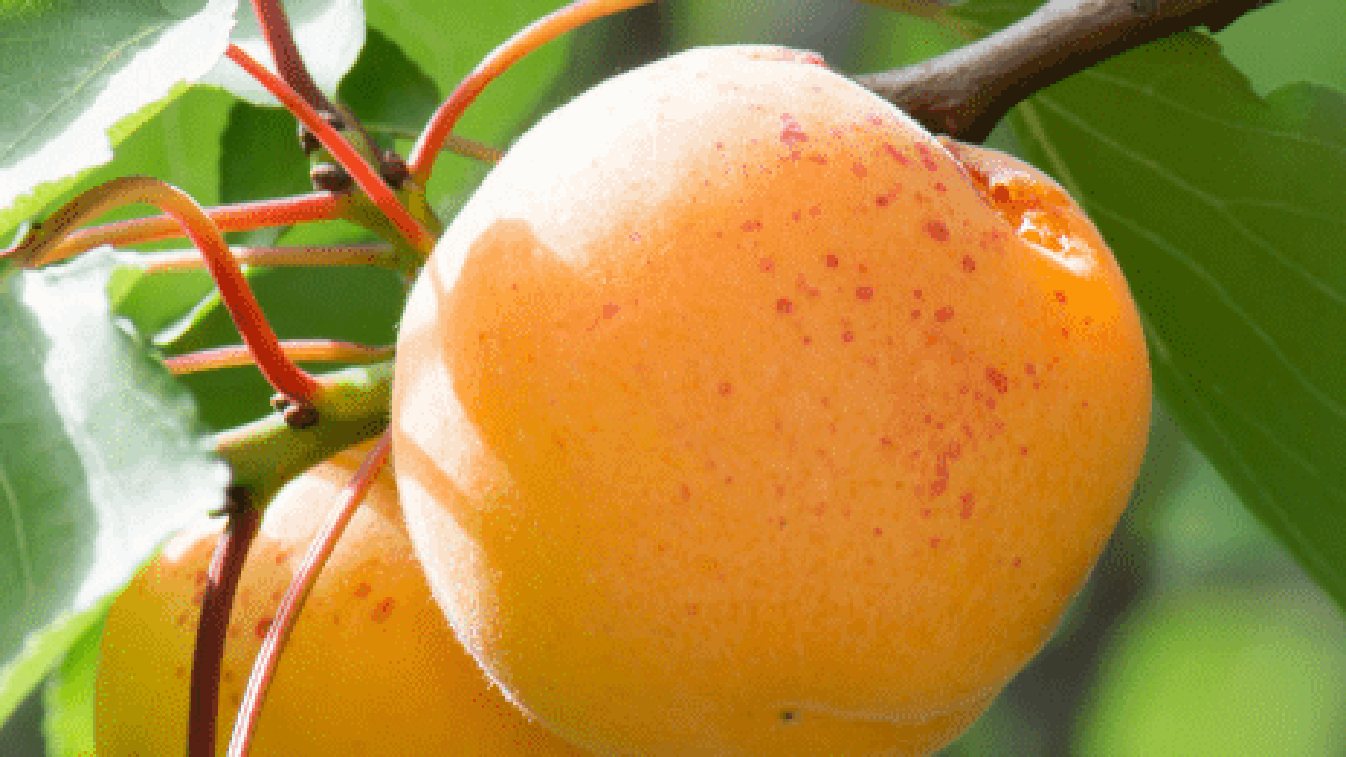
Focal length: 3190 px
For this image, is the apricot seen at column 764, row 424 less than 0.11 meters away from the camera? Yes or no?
No
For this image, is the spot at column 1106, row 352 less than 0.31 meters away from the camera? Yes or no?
Yes
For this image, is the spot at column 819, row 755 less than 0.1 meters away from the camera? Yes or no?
No
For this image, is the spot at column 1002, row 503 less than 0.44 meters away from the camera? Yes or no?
Yes
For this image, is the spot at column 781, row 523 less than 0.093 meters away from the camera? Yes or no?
No
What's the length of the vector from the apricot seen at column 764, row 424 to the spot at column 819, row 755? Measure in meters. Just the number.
0.02
